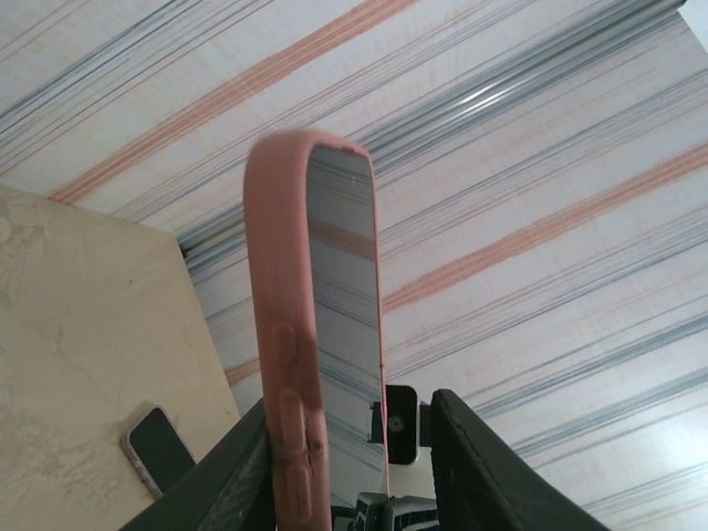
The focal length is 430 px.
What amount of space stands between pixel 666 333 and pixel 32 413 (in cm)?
82.5

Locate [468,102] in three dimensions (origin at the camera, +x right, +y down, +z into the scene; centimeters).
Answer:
(20.4, -27.5, 73.7)

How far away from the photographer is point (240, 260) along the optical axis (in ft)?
2.707

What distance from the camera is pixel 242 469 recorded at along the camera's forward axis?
0.211 ft

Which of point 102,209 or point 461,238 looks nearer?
point 102,209

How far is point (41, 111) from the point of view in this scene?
0.419 metres

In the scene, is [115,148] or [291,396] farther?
[115,148]

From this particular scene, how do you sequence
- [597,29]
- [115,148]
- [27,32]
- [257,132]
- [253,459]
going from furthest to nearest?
[597,29] → [257,132] → [115,148] → [27,32] → [253,459]

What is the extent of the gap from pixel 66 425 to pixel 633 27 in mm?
967

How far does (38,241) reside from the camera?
49.6 cm

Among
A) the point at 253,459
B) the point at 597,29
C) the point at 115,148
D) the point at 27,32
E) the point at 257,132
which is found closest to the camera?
the point at 253,459

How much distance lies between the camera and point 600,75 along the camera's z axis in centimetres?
71.6

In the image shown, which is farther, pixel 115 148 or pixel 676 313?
pixel 676 313

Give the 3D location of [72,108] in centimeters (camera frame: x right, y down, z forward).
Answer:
(-28.1, -15.6, 43.2)

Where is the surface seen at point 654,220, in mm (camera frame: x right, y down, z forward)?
(482, -66, 675)

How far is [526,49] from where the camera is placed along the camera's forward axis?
0.688 metres

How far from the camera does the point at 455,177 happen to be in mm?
753

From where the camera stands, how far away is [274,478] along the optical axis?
0.075m

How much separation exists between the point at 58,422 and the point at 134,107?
0.334 m

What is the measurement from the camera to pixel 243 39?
44.2 cm

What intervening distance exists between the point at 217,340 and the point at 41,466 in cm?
43.1

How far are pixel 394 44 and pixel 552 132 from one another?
34.1cm

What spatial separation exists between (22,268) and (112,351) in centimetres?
13.7
